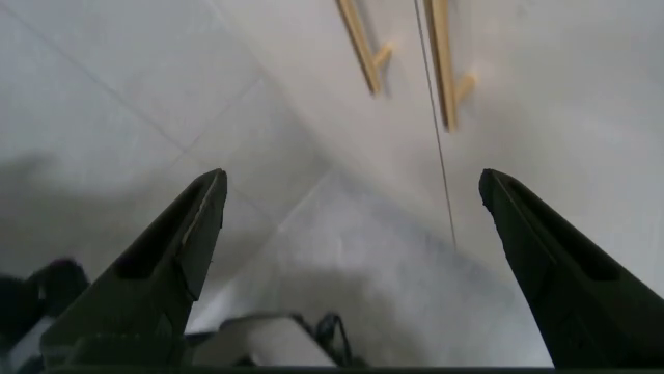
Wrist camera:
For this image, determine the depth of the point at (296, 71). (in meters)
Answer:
about 0.532 m
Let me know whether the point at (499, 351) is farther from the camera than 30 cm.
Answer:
yes
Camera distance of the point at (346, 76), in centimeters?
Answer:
about 41.8 cm
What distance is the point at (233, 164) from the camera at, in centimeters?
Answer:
about 75.1 cm
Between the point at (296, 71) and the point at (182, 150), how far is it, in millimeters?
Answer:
about 280 mm
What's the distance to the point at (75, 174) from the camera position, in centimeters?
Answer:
about 56.2 cm
